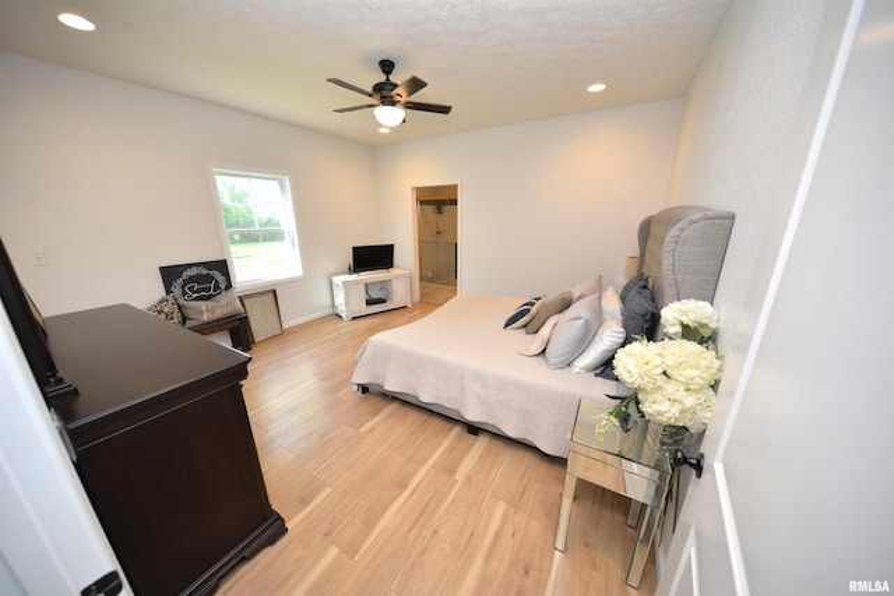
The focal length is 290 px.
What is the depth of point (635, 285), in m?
2.076
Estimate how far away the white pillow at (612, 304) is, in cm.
196.1
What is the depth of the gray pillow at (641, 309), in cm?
158.0
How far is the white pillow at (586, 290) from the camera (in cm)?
239.5
